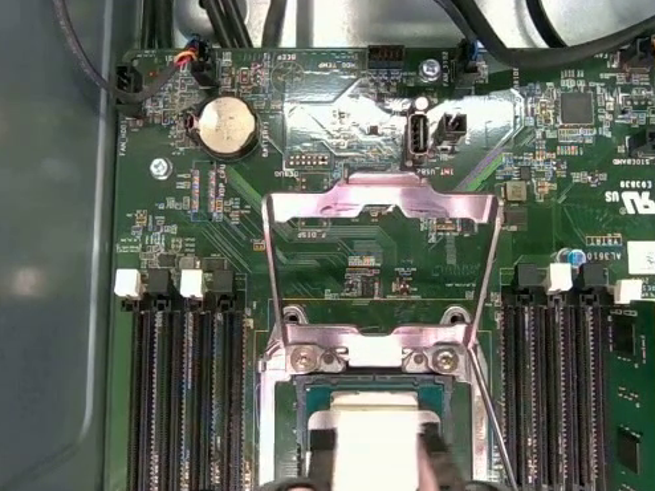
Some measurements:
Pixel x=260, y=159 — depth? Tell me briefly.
About 18.5 cm from the camera.
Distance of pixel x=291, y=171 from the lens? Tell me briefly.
Estimated at 18.4 cm.
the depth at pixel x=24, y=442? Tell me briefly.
Looks like 14.1 cm.
